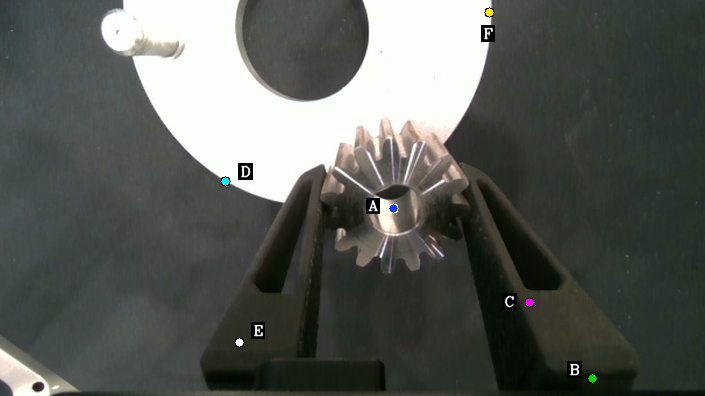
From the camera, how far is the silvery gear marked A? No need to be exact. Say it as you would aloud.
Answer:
Eleven centimetres.
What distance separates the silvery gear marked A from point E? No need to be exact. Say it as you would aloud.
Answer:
Six centimetres.
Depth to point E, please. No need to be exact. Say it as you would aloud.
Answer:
Seven centimetres.
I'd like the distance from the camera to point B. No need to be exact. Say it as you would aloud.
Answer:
Six centimetres.
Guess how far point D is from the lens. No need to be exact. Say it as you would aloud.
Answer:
Seventeen centimetres.
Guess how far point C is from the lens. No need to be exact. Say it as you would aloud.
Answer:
Seven centimetres.
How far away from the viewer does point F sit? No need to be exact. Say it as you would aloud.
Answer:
Thirteen centimetres.
